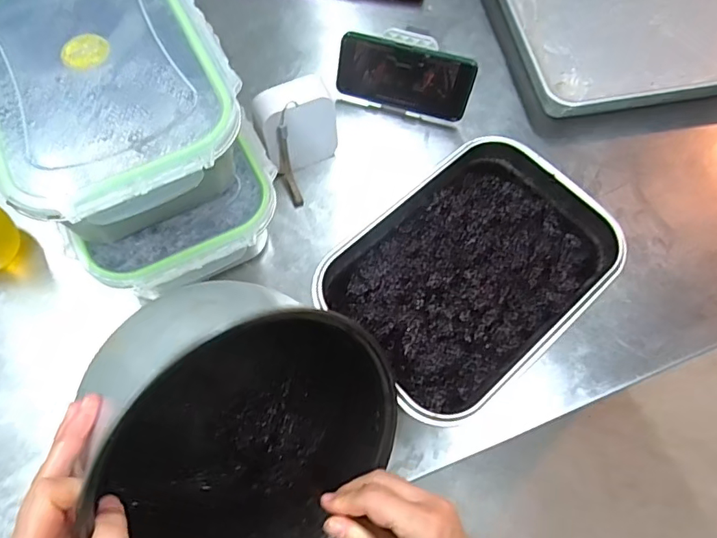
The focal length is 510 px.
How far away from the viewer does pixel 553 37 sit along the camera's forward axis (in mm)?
729

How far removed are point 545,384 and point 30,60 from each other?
0.574 meters

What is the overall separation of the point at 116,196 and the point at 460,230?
329mm

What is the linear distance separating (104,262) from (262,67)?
0.369 m

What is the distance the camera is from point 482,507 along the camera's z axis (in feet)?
4.355

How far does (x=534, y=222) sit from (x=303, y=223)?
0.844 ft

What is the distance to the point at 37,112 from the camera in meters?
0.393

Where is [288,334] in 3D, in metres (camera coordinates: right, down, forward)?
(-0.065, 0.060, 0.462)

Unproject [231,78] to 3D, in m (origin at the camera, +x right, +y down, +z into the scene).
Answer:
(-0.107, -0.160, 0.421)

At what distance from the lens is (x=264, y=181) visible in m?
0.496

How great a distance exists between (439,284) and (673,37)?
0.561 m

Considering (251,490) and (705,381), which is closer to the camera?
(251,490)

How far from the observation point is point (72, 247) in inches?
18.08

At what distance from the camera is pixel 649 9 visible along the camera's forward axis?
78.4 centimetres

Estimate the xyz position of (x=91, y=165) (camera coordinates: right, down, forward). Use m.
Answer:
(-0.207, -0.080, 0.380)

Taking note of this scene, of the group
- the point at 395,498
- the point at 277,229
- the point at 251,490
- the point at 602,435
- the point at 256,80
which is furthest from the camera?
the point at 602,435

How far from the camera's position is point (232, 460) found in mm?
458

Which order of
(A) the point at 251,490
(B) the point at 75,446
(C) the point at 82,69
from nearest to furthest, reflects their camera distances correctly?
(B) the point at 75,446, (C) the point at 82,69, (A) the point at 251,490

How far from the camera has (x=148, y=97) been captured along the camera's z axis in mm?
407

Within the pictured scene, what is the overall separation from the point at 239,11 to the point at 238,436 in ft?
1.960

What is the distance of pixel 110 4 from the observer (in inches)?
17.55

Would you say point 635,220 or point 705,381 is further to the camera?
point 705,381

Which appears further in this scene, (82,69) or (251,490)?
(251,490)
